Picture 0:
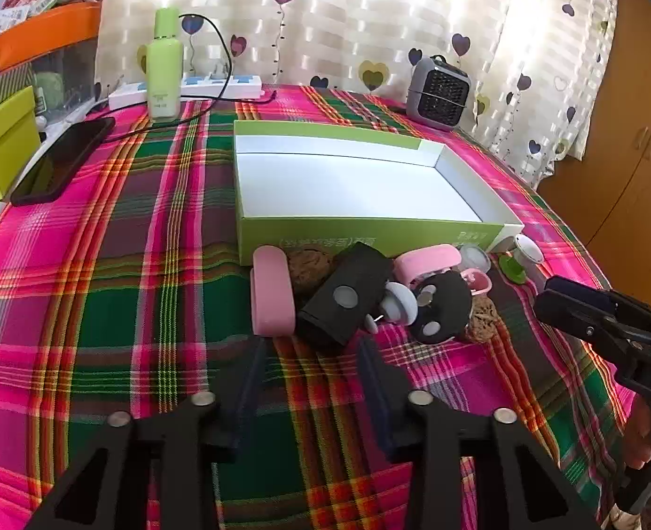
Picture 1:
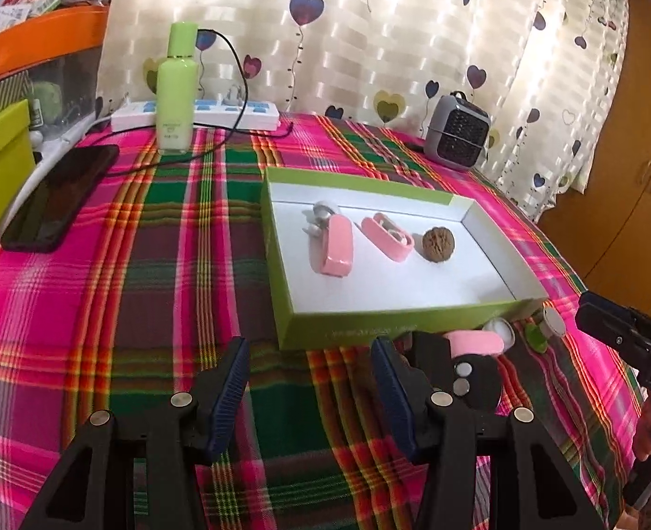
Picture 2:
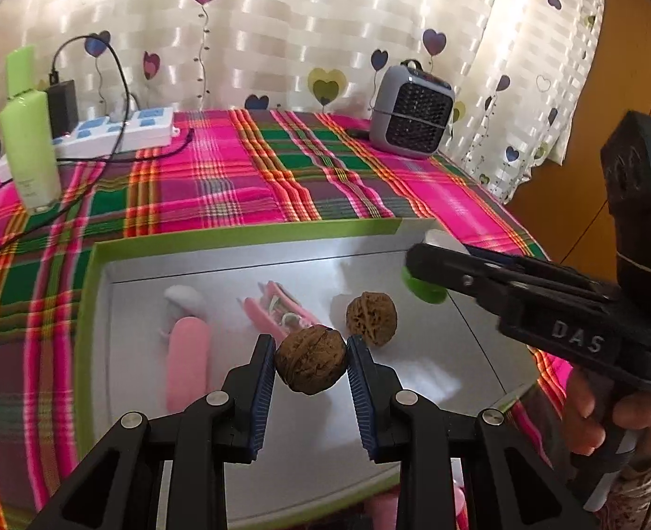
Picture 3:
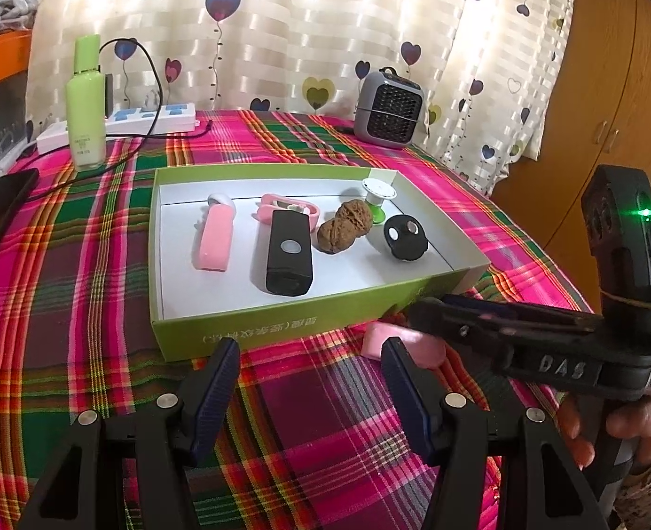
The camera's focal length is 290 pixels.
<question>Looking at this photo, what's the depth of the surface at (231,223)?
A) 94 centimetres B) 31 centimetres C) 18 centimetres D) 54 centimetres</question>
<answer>C)</answer>
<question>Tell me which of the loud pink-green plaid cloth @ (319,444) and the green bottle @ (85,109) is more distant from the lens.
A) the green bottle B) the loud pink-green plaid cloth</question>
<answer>A)</answer>
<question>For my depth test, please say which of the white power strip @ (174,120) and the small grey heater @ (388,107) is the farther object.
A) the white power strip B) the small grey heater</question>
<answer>B)</answer>
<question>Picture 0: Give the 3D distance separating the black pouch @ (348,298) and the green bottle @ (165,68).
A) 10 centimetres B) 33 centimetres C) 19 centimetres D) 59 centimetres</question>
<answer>B)</answer>
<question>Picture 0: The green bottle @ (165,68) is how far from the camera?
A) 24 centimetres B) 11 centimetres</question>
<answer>A)</answer>
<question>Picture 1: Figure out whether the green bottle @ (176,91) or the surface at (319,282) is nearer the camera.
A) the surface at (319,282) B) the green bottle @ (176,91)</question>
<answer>A)</answer>
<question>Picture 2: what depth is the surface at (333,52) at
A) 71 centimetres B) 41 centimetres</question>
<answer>B)</answer>
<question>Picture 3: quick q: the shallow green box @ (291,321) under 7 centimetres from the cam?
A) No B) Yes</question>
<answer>A)</answer>
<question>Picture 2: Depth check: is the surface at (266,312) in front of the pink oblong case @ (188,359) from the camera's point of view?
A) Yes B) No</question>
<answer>B)</answer>
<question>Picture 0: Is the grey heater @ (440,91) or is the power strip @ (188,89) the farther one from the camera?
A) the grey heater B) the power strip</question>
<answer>A)</answer>
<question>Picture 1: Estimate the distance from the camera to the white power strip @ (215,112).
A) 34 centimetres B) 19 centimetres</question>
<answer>A)</answer>
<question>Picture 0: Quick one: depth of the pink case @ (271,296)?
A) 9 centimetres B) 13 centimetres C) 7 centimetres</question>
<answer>B)</answer>
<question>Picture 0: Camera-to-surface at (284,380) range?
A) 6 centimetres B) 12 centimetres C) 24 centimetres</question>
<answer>B)</answer>
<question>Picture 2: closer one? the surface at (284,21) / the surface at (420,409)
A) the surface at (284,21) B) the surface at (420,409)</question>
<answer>B)</answer>
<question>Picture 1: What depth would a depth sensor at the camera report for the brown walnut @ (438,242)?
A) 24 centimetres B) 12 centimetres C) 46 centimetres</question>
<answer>A)</answer>
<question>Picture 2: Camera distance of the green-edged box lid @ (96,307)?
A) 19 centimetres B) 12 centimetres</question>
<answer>B)</answer>
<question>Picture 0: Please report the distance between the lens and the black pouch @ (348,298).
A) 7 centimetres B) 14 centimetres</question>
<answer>B)</answer>
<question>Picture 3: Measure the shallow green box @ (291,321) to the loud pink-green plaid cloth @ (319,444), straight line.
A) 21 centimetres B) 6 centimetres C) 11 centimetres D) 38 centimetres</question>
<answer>B)</answer>
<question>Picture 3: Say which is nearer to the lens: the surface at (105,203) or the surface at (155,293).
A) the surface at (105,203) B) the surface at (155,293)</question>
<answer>B)</answer>
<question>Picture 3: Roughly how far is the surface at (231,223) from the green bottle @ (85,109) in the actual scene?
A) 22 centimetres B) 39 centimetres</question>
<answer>A)</answer>
